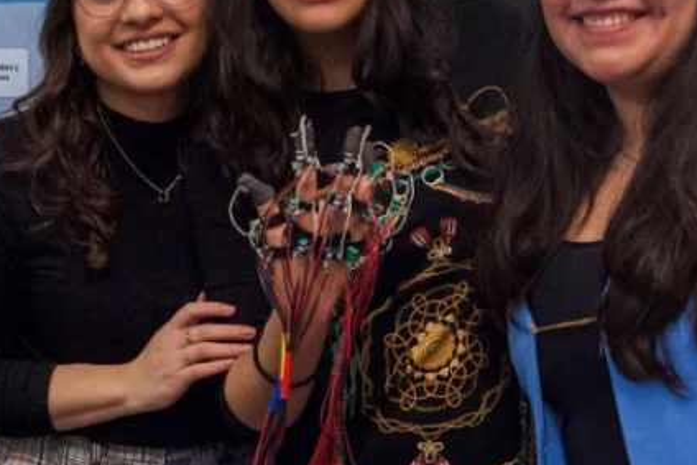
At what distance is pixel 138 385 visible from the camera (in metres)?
1.48

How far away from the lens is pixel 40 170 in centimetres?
152

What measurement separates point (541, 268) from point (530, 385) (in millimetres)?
146

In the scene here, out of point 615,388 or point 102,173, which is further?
point 102,173

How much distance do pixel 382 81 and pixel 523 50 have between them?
7.8 inches

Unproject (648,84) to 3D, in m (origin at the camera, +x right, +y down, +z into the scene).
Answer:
(0.37, -0.18, 1.32)

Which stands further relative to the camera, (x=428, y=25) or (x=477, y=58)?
(x=477, y=58)

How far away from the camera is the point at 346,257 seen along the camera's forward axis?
3.67ft

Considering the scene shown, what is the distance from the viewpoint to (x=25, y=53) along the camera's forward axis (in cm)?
188

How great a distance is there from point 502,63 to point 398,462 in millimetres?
689

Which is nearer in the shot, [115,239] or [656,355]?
[656,355]

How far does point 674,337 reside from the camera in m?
1.24

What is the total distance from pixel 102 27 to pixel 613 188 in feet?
2.41

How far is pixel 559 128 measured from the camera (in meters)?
1.40

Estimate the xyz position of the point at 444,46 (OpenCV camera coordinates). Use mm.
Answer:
(139, -269, 1555)

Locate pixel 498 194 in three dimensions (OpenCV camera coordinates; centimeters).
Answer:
(20, -5, 143)

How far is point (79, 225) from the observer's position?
5.00ft

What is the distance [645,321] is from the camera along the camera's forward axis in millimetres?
1239

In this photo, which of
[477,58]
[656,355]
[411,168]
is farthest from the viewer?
[477,58]

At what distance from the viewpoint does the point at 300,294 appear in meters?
1.15

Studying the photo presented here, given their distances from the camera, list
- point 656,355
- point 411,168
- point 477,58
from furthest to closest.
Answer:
1. point 477,58
2. point 411,168
3. point 656,355

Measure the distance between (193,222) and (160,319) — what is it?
0.16 m

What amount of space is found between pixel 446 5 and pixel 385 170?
415 millimetres
